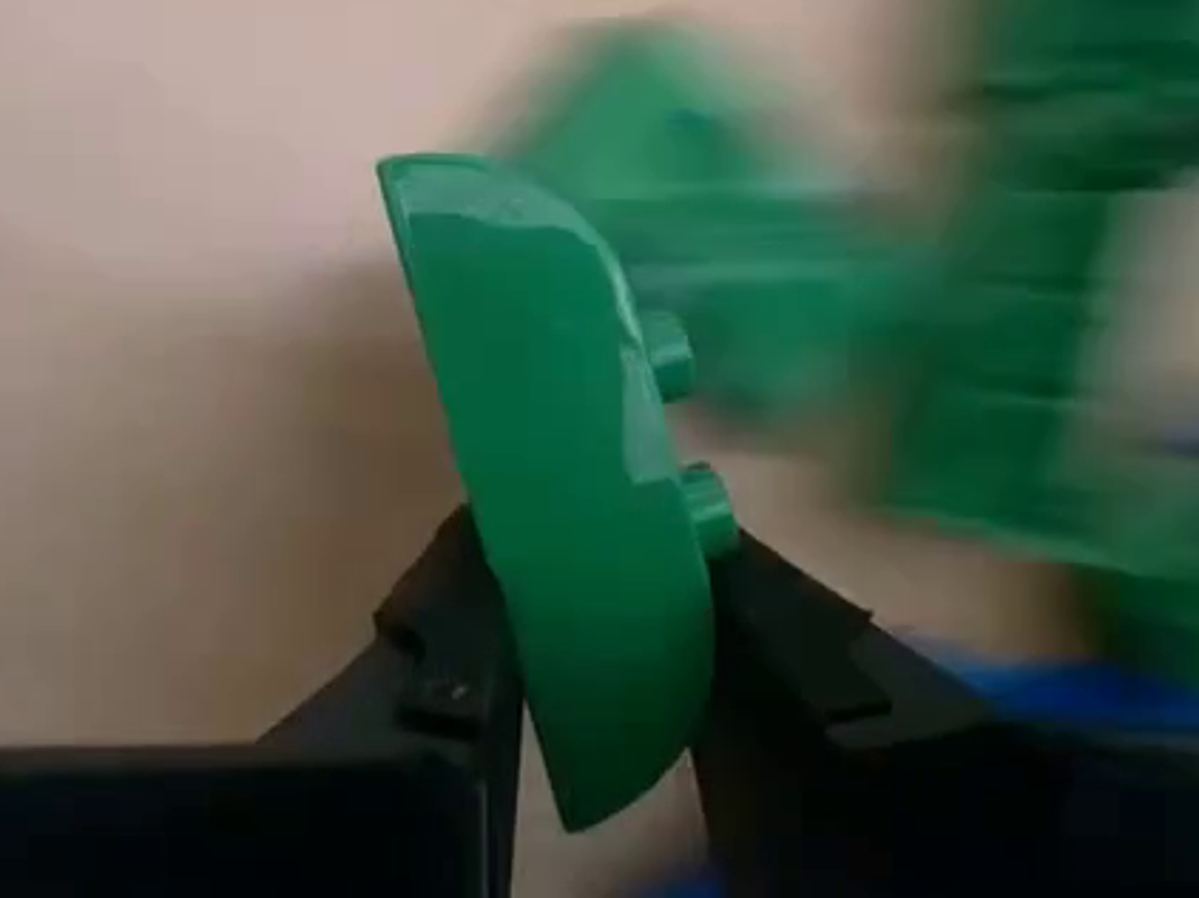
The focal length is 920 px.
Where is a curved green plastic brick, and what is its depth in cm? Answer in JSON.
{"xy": [600, 524], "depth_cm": 8.0}
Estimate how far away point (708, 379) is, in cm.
13.5
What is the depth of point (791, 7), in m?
0.16
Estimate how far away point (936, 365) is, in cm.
15.0
